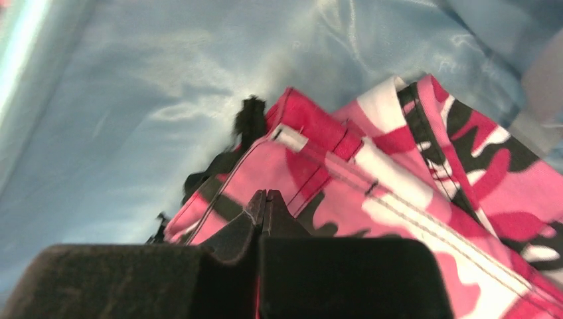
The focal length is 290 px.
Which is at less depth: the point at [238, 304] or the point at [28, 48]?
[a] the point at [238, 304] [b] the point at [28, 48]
a
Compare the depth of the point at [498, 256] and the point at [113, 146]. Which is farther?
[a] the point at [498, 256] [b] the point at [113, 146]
b
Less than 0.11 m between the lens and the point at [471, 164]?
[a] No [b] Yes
a
